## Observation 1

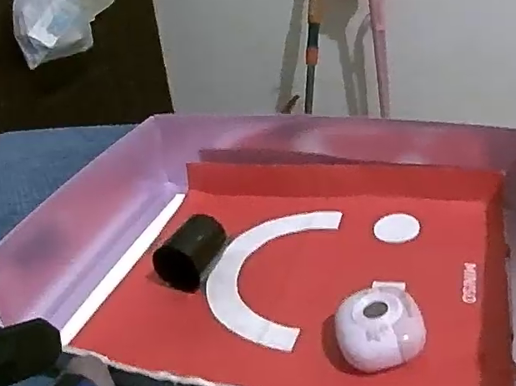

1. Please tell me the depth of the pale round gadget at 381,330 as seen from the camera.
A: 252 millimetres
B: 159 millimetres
A
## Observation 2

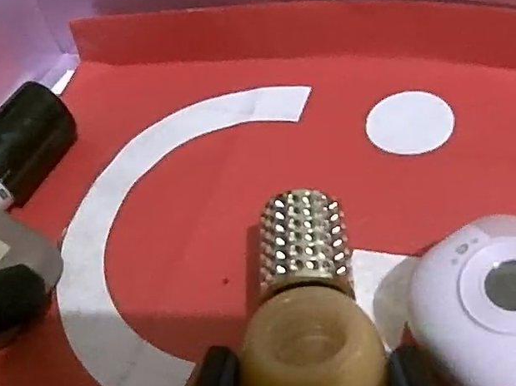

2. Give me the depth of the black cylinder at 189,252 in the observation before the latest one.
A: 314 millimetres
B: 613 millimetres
A
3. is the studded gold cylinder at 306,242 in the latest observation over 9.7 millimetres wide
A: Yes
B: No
A
